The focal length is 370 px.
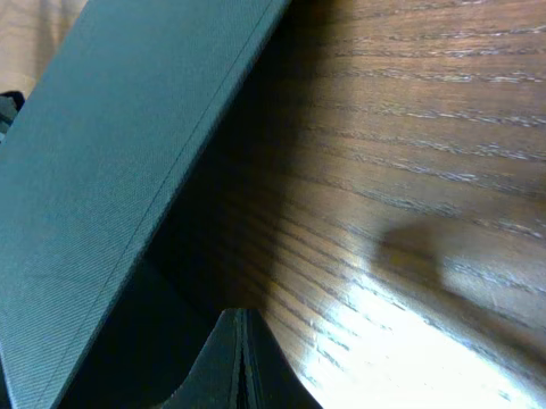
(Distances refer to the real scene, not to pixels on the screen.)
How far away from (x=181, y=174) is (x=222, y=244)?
6.6 cm

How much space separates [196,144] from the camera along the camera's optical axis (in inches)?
3.90

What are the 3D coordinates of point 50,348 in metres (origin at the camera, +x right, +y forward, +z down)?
(-0.064, 0.100, 0.041)

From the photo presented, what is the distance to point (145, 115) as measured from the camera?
0.122 metres

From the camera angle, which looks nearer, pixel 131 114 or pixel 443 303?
pixel 443 303

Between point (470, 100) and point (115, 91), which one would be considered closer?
point (470, 100)

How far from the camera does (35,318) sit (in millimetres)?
111

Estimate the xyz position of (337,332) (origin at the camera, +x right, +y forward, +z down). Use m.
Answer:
(0.020, 0.117, 0.040)

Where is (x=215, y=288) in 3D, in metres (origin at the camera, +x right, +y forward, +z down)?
(-0.026, 0.164, 0.037)

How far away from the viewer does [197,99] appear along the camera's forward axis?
107 mm

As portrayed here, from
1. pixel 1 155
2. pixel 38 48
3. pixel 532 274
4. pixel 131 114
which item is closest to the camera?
pixel 532 274

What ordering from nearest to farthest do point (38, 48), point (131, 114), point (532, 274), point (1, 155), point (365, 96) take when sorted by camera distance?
point (532, 274), point (365, 96), point (131, 114), point (1, 155), point (38, 48)

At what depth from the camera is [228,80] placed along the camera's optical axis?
0.336ft

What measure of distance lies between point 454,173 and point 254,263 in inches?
3.12

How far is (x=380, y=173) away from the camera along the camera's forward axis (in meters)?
0.104

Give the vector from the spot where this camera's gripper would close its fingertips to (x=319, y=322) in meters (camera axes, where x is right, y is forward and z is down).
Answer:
(0.024, 0.028, 0.004)

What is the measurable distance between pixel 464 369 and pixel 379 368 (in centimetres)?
2.3

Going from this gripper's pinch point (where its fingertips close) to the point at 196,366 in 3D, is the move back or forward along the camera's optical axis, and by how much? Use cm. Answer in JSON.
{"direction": "back", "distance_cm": 2.7}

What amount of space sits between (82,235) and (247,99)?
78 millimetres

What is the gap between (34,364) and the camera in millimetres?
102

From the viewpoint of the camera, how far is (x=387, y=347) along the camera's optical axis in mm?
105

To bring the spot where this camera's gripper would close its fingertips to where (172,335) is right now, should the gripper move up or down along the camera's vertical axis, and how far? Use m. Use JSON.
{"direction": "down", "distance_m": 0.030}

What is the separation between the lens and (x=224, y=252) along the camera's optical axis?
0.157 m

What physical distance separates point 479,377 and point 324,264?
0.158ft

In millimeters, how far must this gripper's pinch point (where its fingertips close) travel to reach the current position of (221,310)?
70

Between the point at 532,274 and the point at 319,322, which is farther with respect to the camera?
the point at 319,322

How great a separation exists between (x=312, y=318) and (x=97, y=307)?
0.067m
